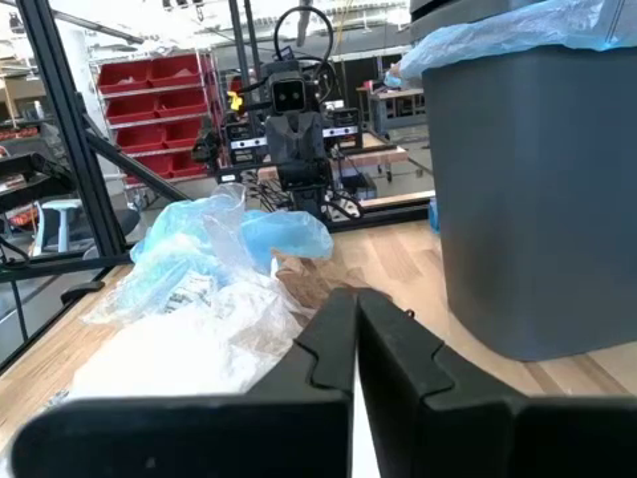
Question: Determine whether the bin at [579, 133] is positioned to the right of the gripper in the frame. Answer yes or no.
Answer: yes

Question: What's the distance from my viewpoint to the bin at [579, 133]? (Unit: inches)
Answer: 11.4 inches

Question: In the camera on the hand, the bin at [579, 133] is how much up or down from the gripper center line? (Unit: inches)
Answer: up by 0.8 inches

